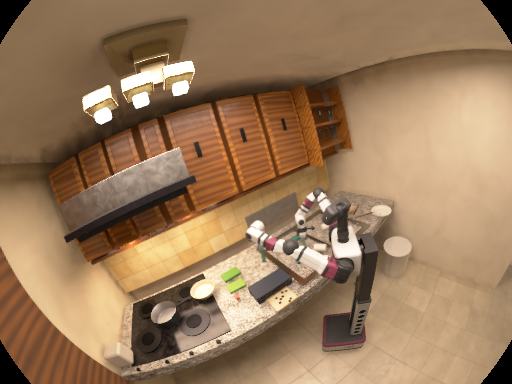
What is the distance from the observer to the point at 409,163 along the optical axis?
149.7cm

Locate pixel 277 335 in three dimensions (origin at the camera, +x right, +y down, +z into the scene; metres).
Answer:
(0.248, 1.654, 1.578)

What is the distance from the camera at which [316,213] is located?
2163 mm

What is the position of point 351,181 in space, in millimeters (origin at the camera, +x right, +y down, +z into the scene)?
(1425, -157, 2396)

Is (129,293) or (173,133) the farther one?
(129,293)

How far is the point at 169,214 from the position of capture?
144.5 cm

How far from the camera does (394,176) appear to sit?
1738 mm

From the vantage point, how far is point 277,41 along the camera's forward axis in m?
0.793

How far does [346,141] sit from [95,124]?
8.955ft

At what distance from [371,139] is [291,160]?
3.704 feet

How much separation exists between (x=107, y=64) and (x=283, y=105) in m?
1.594

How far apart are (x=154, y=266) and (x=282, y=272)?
4.588 feet

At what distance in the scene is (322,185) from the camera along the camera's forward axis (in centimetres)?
268.1

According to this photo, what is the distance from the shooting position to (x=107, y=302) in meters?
1.064

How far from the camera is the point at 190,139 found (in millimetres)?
1321

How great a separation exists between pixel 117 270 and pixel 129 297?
0.444m

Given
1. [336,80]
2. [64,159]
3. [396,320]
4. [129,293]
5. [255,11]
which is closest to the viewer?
[255,11]

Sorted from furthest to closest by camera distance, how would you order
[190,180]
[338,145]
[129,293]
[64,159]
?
[338,145]
[129,293]
[64,159]
[190,180]

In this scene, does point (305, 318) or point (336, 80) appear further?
point (336, 80)

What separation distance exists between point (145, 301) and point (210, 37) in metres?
2.214

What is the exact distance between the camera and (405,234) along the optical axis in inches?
70.36

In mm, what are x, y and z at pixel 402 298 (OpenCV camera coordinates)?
(1755, 1276, 1343)
